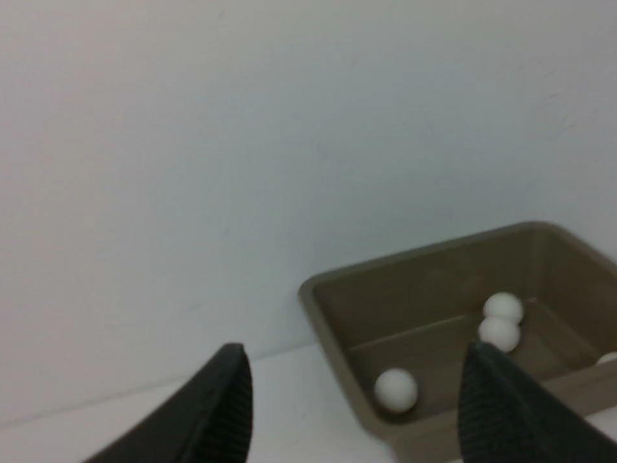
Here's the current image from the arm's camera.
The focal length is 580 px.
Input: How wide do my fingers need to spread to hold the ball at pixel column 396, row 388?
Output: 40 mm wide.
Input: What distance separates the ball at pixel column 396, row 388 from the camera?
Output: I'd estimate 537 mm.
